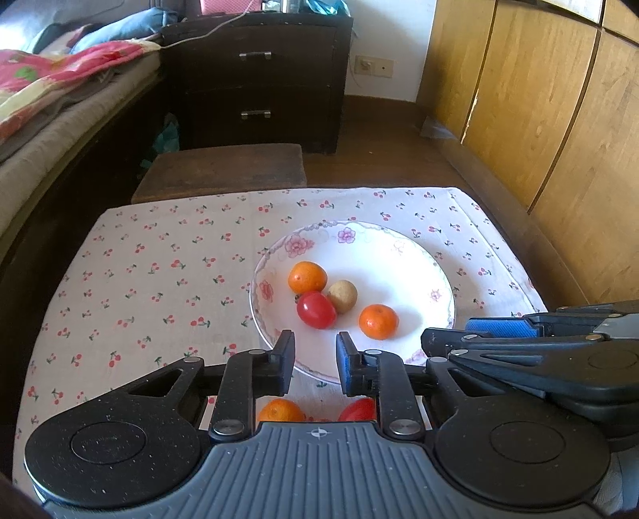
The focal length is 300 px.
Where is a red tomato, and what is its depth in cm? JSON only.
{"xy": [316, 310], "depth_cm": 25.2}
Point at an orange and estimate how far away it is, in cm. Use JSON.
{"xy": [378, 319], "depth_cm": 24.9}
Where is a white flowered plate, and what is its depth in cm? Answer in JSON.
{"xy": [391, 271], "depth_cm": 31.5}
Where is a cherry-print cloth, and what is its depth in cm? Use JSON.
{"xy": [154, 289], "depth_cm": 28.8}
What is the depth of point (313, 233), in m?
0.321
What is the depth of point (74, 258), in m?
0.302
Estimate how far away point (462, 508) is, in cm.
3.5
